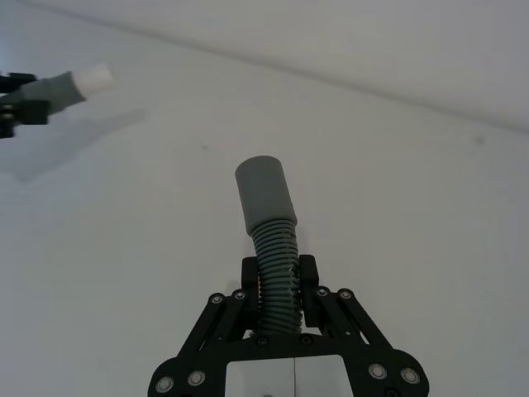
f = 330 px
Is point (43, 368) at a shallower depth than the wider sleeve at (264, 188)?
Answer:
no
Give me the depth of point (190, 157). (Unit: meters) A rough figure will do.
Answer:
about 0.31 meters
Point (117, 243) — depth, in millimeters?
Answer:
about 248 millimeters
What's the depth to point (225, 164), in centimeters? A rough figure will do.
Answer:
about 30 centimeters
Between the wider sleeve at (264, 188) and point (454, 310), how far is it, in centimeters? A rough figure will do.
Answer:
about 16 centimeters
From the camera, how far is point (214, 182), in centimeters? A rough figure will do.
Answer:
about 28 centimeters
